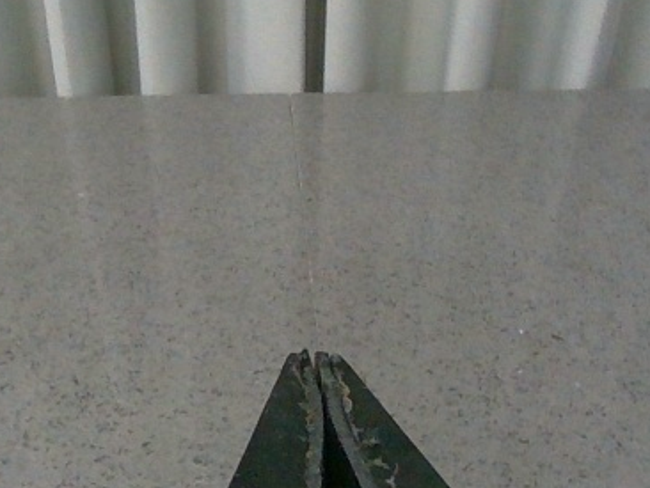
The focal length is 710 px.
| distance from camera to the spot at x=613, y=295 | 42 cm |
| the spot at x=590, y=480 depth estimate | 31 cm |
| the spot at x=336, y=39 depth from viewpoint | 67 cm |
